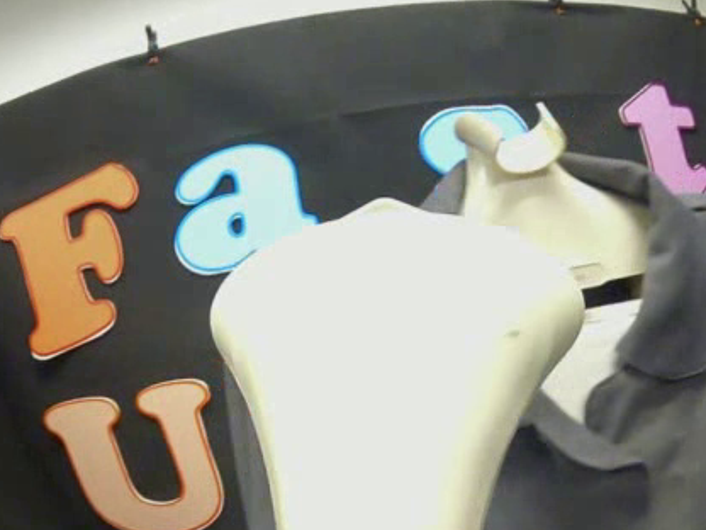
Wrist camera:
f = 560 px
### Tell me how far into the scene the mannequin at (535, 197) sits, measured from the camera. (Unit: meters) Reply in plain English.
The mannequin at (535, 197) lies at roughly 0.320 metres from the camera.

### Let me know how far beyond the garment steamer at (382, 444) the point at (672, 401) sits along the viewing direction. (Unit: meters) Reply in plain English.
The point at (672, 401) is farther from the camera than the garment steamer at (382, 444) by 0.172 metres.

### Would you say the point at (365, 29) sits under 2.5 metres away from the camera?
yes

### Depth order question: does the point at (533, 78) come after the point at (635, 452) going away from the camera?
yes

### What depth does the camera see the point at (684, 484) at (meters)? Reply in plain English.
The distance between the lens and the point at (684, 484) is 0.255 metres.

